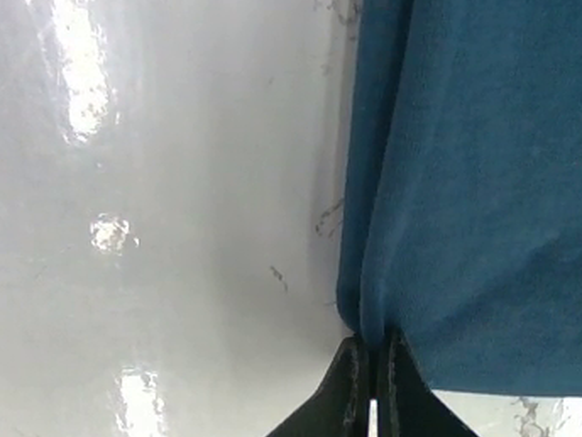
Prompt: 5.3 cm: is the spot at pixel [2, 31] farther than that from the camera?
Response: yep

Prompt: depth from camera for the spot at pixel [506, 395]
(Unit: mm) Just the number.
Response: 156

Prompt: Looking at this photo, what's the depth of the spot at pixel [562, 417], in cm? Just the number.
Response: 16.5

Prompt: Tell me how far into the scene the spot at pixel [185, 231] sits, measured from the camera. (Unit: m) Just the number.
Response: 0.134

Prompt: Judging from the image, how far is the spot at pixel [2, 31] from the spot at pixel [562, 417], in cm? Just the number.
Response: 15.2

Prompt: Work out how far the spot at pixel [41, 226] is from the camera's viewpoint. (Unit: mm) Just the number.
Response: 131

